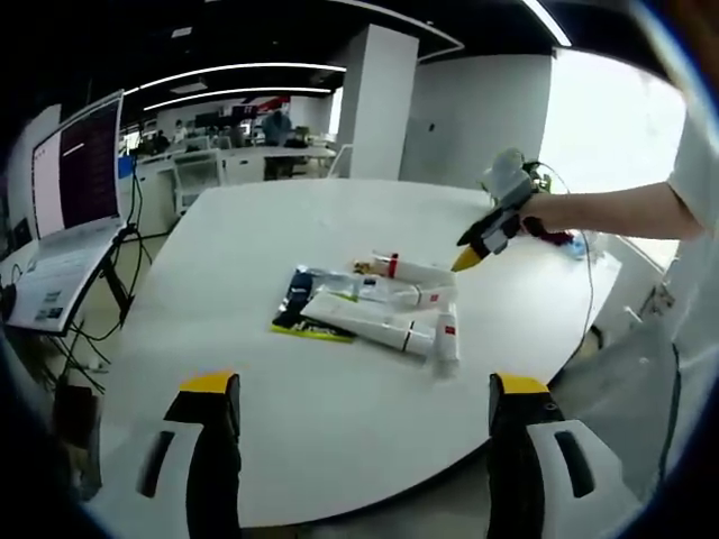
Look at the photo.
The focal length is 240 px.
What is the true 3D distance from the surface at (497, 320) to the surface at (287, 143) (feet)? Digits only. 10.7
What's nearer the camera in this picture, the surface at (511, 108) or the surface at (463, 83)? surface at (511, 108)
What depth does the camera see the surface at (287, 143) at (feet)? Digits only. 9.1
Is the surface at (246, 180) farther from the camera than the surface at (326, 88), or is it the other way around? surface at (326, 88)
